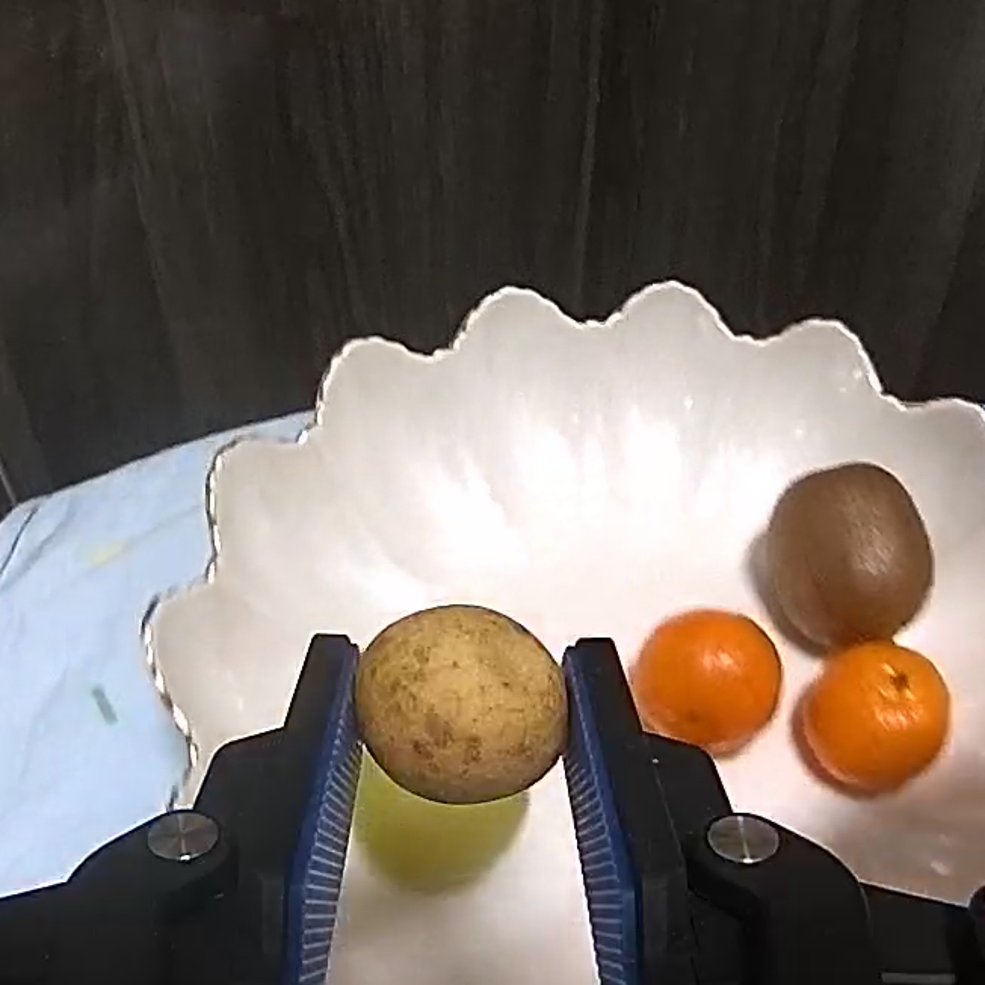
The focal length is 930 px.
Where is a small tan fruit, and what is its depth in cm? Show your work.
Location: (458, 700)
Edge pixels: (355, 704), (565, 704)
Size in pixels = 565 - 355 = 210 px
True size ≈ 2.5 cm
Depth = focal length × true size / size in pixels = 930 × 2.5 / 210 = 11.1 cm
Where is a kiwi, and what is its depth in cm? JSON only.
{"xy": [845, 558], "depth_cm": 27.3}
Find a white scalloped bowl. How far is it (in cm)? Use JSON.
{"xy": [567, 475], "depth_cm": 34.0}
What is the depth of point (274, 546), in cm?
28.1
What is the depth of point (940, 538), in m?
0.30
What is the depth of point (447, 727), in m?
0.10
